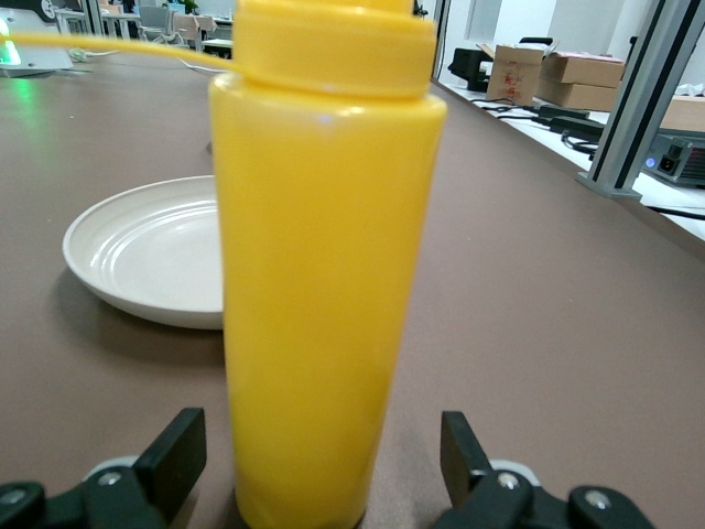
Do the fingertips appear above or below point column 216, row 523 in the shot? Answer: above
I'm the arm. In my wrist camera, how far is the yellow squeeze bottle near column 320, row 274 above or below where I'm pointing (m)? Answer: 0.067 m up
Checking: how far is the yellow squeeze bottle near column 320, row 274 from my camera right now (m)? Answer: ~0.083 m
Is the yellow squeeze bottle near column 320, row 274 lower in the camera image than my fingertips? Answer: no
